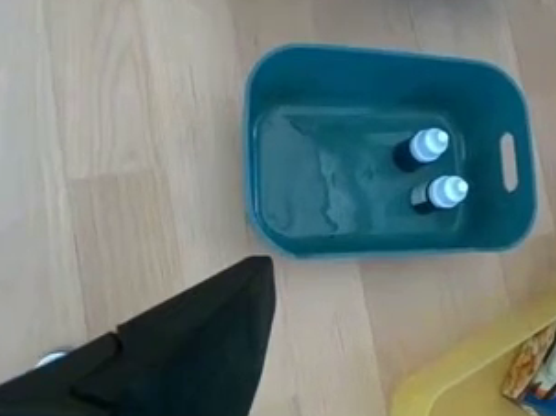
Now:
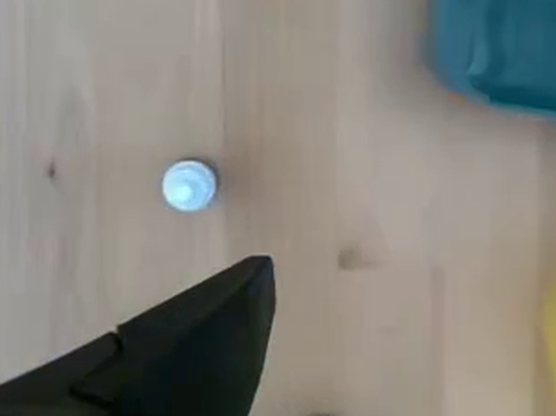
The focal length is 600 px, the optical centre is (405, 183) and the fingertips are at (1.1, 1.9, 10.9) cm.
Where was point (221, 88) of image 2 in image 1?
[78, 286]
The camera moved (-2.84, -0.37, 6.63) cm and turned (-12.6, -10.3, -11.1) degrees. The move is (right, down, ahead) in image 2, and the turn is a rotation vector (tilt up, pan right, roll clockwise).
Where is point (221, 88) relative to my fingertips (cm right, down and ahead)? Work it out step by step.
Same point in image 1: (78, 286)
Lens distortion: small, but the point shifts too little to triangulate reliably
Depth ≈ 24.3 cm
Right of the camera = (x - centre x) × depth / focal length = (221 - 405) × 24.3 / 600 = -7.5 cm
Down from the camera = (y - centre y) × depth / focal length = (88 - 183) × 24.3 / 600 = -3.8 cm
From the fingertips = (right, down, depth) - fingertips = (-7.5, -3.8, 24.3) - (1.1, 1.9, 10.9) = (-8.6, -5.7, 13.4) cm
Would closing now pinch that exact spot? no
